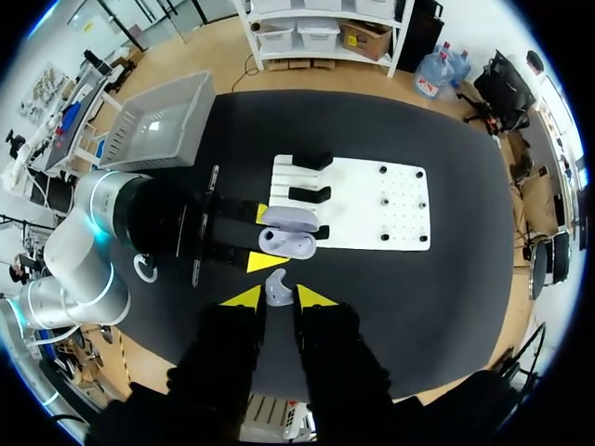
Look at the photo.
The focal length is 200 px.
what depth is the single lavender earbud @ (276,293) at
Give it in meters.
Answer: 0.097 meters
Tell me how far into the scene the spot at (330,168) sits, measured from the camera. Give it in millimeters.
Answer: 332 millimeters
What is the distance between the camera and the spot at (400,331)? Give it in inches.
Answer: 10.6 inches
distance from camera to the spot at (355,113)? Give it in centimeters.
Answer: 35.4 centimeters
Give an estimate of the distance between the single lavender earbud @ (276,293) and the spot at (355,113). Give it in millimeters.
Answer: 393 millimeters
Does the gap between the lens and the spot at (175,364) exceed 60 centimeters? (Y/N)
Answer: N
